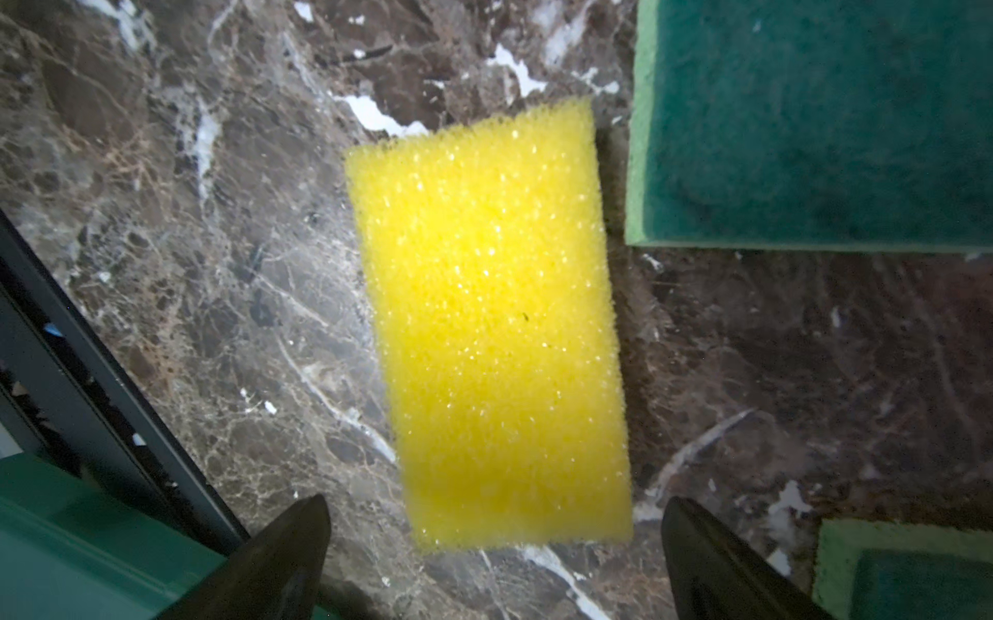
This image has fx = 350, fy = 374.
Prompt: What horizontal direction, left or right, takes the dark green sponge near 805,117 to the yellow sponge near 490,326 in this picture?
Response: left

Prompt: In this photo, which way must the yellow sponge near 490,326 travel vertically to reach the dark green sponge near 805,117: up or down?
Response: up

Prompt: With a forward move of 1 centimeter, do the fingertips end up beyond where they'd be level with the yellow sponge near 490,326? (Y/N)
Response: N

